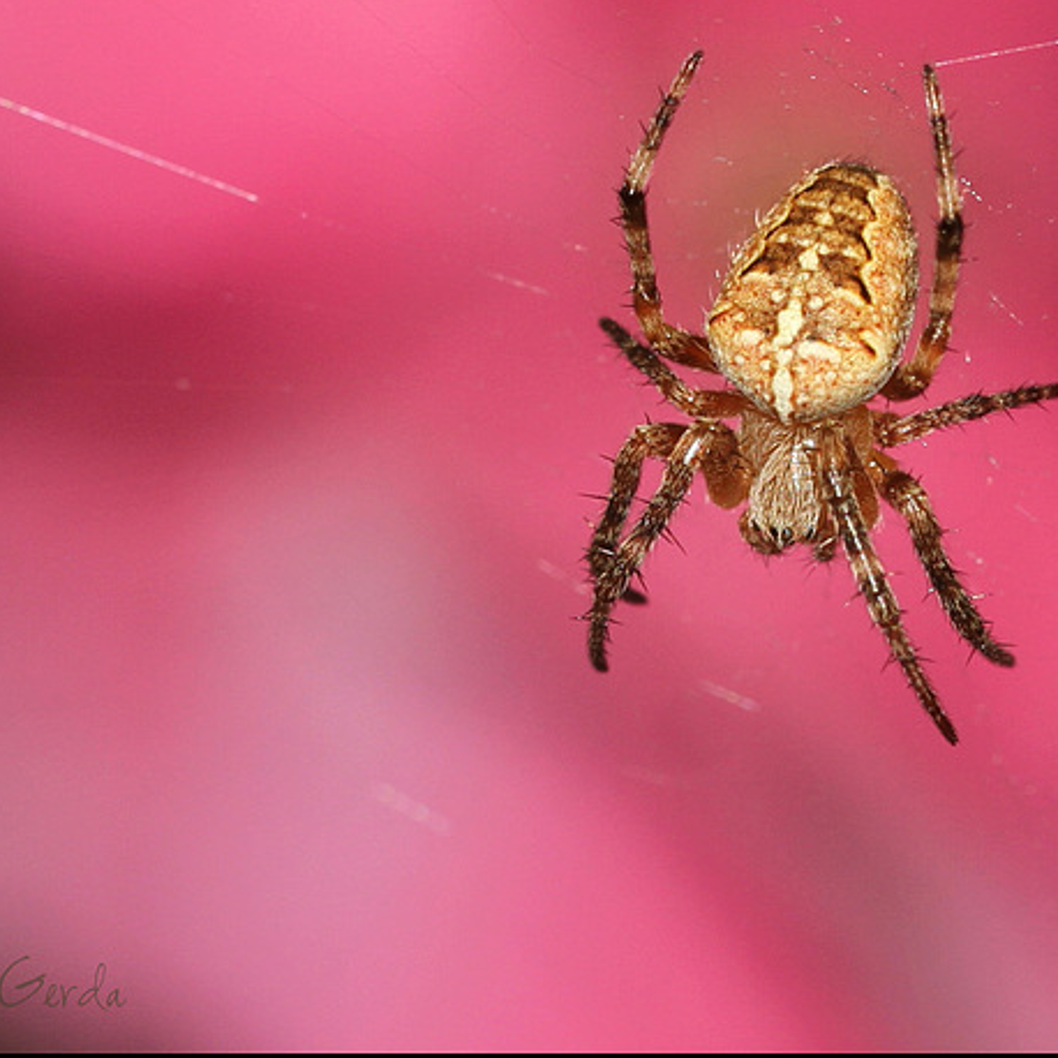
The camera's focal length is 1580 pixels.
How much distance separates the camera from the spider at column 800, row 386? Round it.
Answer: 2 inches
